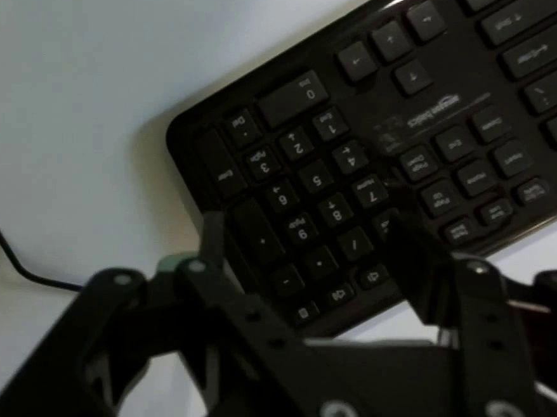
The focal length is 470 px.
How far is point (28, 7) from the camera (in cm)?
25.9
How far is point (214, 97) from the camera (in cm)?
24.1
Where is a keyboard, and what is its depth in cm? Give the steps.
Location: (450, 89)
Endpoints: (366, 4), (497, 249)
Apparent size = √((497 − 366)² + (249 − 4)²) = 278 px
True size ≈ 13.5 cm
Distance = focal length × true size / apparent size = 470 × 13.5 / 278 = 22.8 cm
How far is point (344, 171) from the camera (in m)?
0.228
